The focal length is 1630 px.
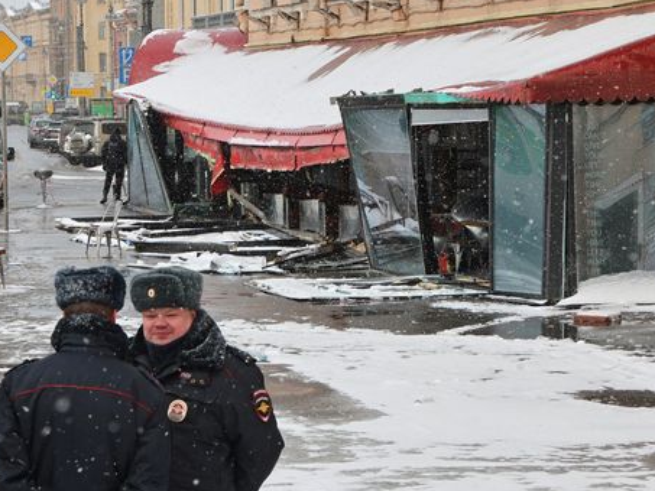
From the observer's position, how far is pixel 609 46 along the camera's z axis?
1631 cm

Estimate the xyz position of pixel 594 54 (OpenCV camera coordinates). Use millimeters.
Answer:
(2622, -1880, 16102)

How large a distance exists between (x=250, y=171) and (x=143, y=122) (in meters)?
3.42

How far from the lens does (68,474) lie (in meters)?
4.48

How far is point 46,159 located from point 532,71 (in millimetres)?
52880

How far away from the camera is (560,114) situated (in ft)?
53.2

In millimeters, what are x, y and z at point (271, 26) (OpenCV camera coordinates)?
(-1103, -4283, 31825)

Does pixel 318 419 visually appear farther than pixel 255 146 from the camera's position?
No

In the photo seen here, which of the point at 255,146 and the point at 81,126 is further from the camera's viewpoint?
the point at 81,126

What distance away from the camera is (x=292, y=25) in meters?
30.7

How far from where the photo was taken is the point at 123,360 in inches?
182

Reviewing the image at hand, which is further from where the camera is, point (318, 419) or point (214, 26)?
point (214, 26)

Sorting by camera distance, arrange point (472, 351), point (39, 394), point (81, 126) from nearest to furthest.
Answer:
point (39, 394) → point (472, 351) → point (81, 126)

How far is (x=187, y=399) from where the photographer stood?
4.77 meters

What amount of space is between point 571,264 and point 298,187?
11516 mm

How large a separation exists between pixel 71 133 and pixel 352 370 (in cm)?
5444

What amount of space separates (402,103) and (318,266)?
3.36m

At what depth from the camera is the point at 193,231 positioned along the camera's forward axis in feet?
91.2

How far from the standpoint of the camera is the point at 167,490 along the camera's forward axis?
463cm

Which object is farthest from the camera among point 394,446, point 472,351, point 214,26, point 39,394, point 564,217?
point 214,26

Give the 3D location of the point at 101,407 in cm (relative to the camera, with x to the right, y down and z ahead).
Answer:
(-62, 45, 447)

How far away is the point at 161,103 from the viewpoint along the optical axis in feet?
94.6

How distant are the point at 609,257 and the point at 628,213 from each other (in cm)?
49
